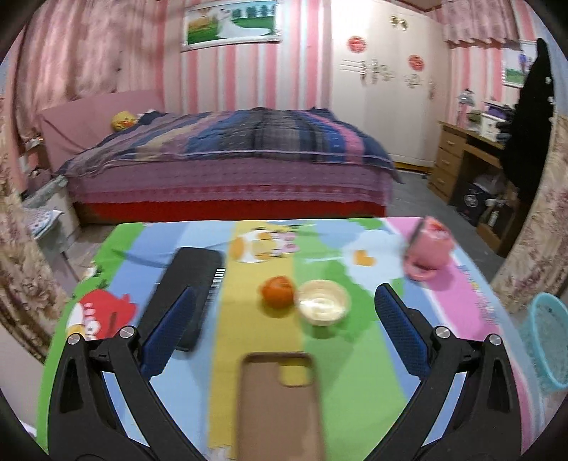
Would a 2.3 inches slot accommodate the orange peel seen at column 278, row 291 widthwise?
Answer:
yes
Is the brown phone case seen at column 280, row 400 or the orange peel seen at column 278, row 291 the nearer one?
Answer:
the brown phone case
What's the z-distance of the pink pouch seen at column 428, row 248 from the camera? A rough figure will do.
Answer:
roughly 27 centimeters
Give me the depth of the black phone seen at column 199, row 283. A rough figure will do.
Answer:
roughly 26 centimeters
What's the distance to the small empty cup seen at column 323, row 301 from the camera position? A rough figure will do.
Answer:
roughly 25 centimeters
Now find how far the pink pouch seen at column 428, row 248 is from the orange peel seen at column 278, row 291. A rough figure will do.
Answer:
roughly 22 centimeters
